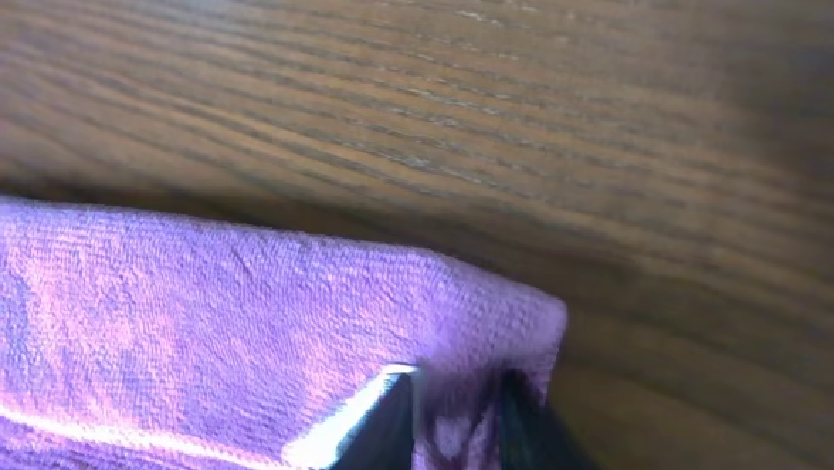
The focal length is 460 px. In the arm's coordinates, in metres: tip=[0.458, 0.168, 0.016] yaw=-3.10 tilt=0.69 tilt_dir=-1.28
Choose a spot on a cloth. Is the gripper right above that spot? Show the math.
Cloth: pixel (196, 330)
Spot straight below the gripper: (453, 404)
Gap right in the picture ~ -0.069 m
Gap up in the picture ~ 0.016 m
Picture right, in the arm's axes = (cos(yaw), sin(yaw)) = (cos(-3.10), sin(-3.10)) = (-0.999, -0.042)
Picture up, in the arm's axes = (-sin(yaw), cos(yaw)) = (0.042, -0.999)
Move = gap right * picture right + gap up * picture up = -0.069 * (-0.999, -0.042) + 0.016 * (0.042, -0.999) = (0.070, -0.013) m
Goal = tip + move = (0.458, 0.168) + (0.070, -0.013) = (0.528, 0.155) m
Length of the move = sqrt(0.070**2 + (-0.013)**2) = 0.071 m
Lined up (within 0.02 m)? 0.071 >= 0.02, so no
